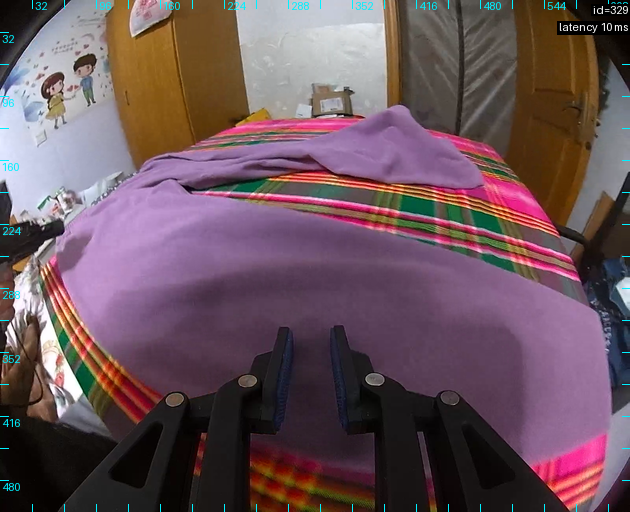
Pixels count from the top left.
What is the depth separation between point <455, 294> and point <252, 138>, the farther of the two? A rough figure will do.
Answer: 0.35m
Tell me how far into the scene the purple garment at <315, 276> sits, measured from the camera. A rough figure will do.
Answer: 0.16m
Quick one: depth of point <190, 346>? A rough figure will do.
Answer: 0.13m
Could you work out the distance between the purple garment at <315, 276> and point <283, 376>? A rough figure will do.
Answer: 0.08m
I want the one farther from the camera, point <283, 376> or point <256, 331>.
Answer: point <256, 331>
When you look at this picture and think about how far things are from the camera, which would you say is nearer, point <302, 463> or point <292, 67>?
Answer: point <302, 463>
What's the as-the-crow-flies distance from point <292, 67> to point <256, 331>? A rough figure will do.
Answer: 1.60m
